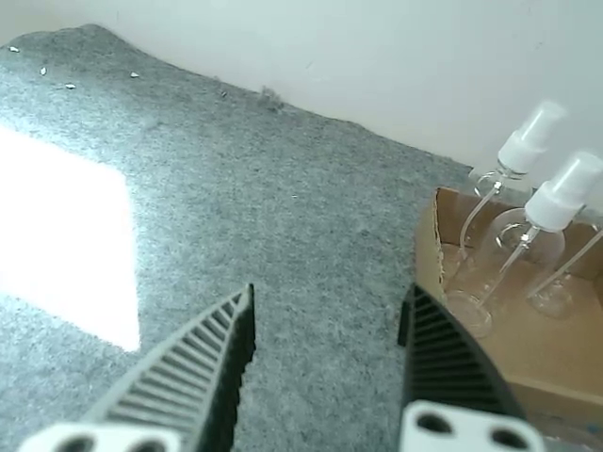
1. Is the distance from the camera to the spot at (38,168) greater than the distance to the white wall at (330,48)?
Nope
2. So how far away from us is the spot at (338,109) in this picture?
The depth of the spot at (338,109) is 49.0 centimeters.
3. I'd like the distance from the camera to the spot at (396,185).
In camera coordinates, the spot at (396,185) has a depth of 42.3 centimeters.
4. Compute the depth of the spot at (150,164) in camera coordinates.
Seen from the camera, the spot at (150,164) lies at a depth of 38.8 centimeters.
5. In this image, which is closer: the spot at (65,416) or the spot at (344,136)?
Comparing how far the spot at (65,416) and the spot at (344,136) are from the camera, the nearer is the spot at (65,416).
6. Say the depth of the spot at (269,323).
In this image, the depth of the spot at (269,323) is roughly 28.8 centimeters.
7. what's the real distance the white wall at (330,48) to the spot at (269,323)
The white wall at (330,48) and the spot at (269,323) are 30.7 centimeters apart.
